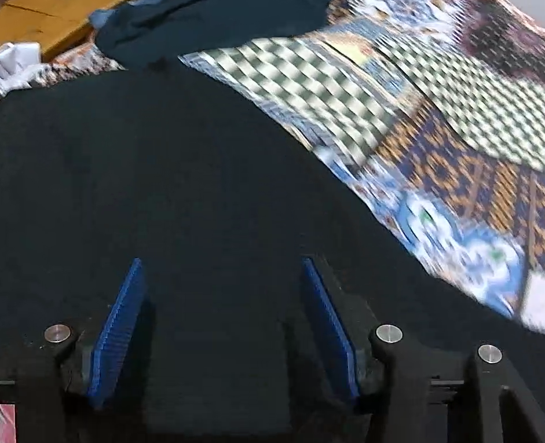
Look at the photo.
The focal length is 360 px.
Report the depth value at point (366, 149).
12.0 inches

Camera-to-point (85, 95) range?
9.4 inches

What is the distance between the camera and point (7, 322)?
5.0 inches

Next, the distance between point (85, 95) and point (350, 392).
10.6 inches

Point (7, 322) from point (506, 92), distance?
23.4 inches

